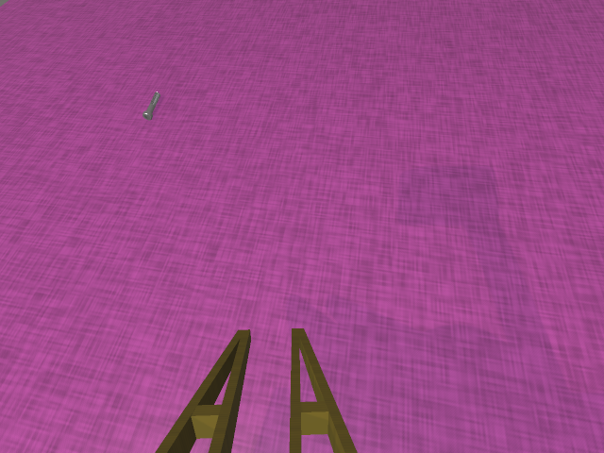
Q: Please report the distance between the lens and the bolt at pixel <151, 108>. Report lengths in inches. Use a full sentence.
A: The estimated depth of the bolt at pixel <151, 108> from the camera is 7.8 inches.
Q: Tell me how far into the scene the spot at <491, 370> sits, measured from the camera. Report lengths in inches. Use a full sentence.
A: The spot at <491, 370> sits 4.4 inches from the camera.
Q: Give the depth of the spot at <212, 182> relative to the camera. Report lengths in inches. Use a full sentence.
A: The spot at <212, 182> lies at roughly 6.6 inches from the camera.
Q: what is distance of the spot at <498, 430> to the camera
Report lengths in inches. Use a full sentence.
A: The camera is separated from the spot at <498, 430> by 4.1 inches.
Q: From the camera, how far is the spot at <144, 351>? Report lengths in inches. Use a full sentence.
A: The spot at <144, 351> sits 4.9 inches from the camera.
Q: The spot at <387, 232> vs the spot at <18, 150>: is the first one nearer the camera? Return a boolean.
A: true
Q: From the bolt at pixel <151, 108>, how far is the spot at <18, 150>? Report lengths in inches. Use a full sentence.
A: The straight-line distance between the bolt at pixel <151, 108> and the spot at <18, 150> is 3.8 inches.
